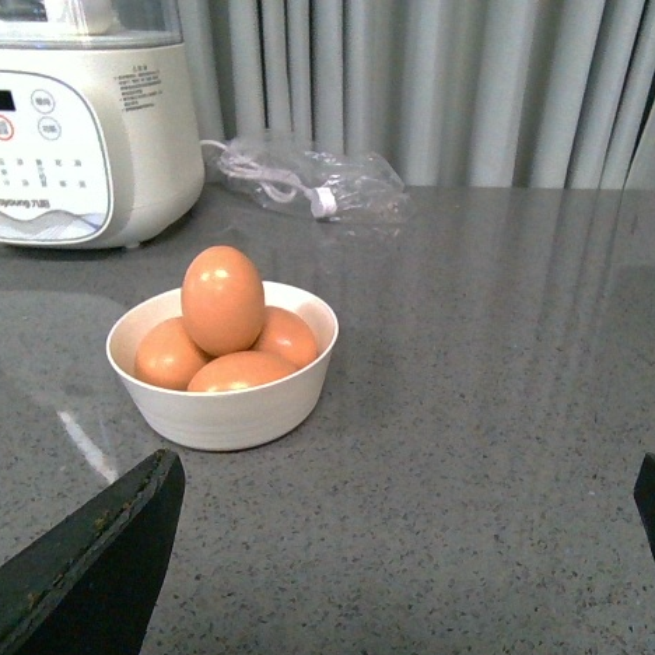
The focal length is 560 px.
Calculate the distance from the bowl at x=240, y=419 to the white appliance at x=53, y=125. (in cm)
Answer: 30.5 cm
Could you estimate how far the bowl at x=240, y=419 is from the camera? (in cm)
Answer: 25.9 cm
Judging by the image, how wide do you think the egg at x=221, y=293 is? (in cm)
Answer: 4.1 cm
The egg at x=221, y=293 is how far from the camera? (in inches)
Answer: 10.7 in
